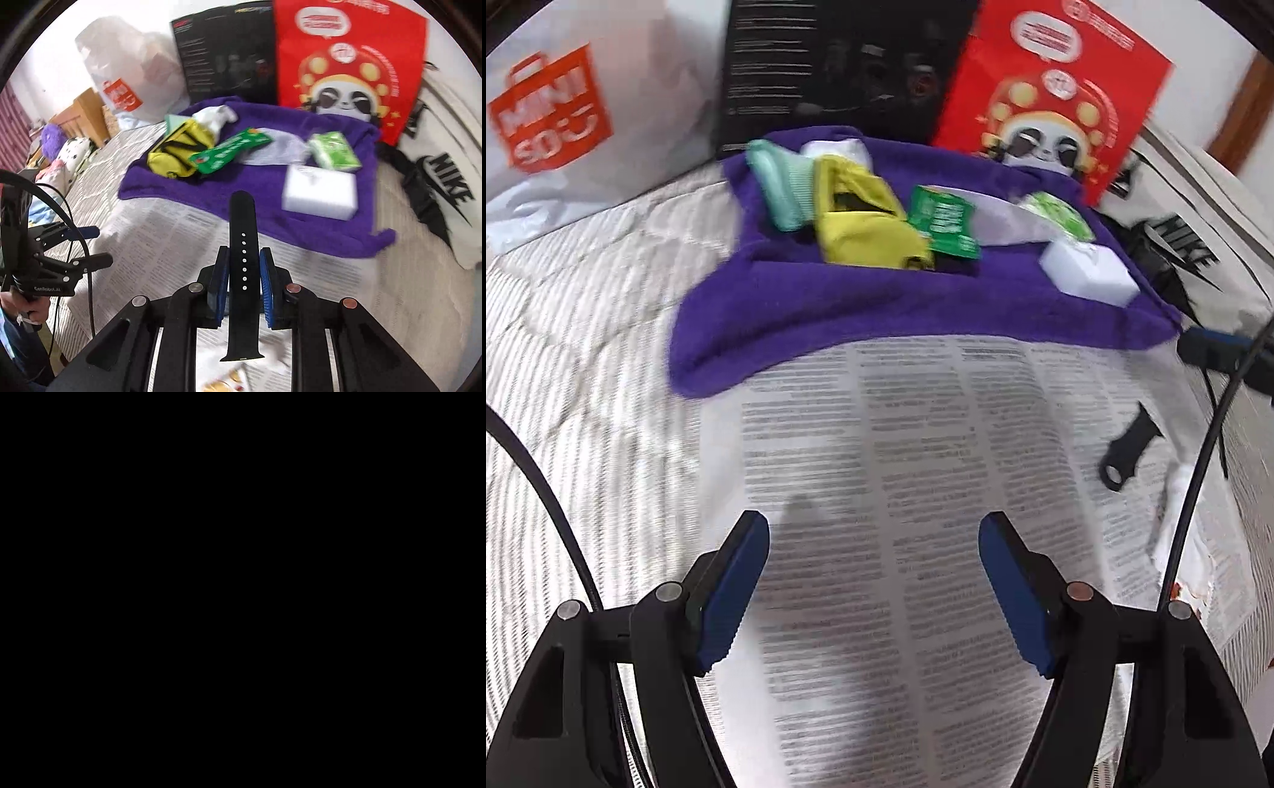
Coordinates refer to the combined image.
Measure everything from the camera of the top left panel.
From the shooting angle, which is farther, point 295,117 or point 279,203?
point 295,117

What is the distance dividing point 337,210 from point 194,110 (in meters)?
0.316

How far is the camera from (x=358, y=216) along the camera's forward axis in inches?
7.00

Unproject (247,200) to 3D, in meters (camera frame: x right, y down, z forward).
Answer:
(0.002, -0.003, 0.142)

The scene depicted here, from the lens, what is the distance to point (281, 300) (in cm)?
7.3

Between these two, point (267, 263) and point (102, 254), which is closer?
point (267, 263)

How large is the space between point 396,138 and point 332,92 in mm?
140

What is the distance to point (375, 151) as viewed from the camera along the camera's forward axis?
0.218m

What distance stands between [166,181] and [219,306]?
193 mm

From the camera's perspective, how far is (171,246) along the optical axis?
21.1 cm

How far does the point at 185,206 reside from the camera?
0.241m

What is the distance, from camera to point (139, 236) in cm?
22.4

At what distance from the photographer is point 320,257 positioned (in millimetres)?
184

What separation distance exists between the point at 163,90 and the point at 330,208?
1.310ft

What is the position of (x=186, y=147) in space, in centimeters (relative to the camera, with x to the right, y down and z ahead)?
(-8.7, -8.6, 26.1)

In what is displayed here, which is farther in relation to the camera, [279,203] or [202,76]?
[202,76]

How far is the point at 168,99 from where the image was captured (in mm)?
351
